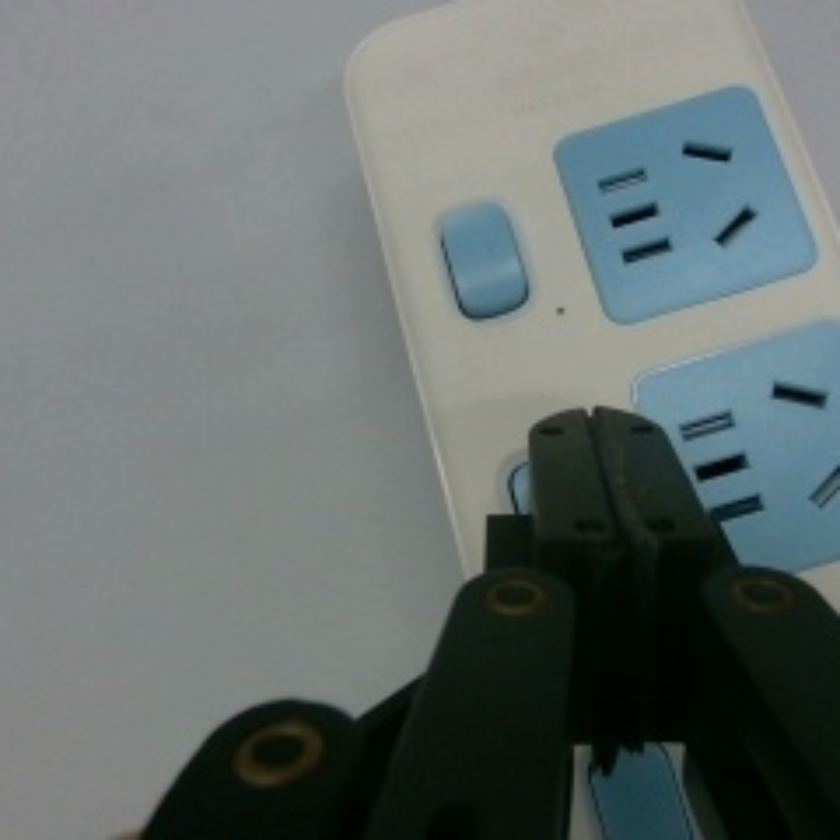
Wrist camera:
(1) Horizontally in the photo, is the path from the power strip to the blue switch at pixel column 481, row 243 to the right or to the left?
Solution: left
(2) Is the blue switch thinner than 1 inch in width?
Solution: yes
